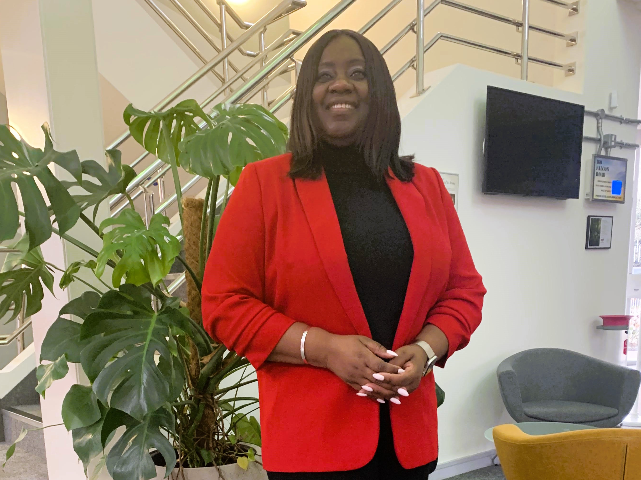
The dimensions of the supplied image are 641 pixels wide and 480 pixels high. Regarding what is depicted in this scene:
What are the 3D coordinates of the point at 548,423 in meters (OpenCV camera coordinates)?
(1.05, 0.85, 2.30)

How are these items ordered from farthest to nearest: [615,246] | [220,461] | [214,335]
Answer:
[615,246] > [220,461] > [214,335]

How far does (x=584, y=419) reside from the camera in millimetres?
2822

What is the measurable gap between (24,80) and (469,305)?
1729 mm

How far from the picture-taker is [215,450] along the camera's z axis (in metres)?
1.54

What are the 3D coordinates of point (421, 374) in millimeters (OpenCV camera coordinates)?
(199, 266, 983)

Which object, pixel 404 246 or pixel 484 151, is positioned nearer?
pixel 404 246

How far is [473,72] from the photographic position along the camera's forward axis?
296 centimetres

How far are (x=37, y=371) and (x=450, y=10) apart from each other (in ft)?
14.7

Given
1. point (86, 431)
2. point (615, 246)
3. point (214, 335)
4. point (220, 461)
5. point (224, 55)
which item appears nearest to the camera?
point (214, 335)

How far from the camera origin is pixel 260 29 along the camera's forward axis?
9.51ft

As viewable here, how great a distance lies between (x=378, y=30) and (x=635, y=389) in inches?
157

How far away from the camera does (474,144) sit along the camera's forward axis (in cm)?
299

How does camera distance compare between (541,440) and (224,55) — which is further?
(224,55)

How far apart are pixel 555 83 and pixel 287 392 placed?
11.9ft

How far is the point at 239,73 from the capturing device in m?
2.91

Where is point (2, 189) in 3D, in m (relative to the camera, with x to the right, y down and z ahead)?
(-0.64, -0.10, 0.97)

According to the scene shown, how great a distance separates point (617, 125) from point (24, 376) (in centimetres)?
455

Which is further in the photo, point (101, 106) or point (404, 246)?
point (101, 106)

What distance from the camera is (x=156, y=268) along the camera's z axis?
121 cm

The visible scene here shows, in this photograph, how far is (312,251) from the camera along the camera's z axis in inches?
37.8

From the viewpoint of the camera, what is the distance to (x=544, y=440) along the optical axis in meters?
1.55

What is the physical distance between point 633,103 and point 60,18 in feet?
13.3
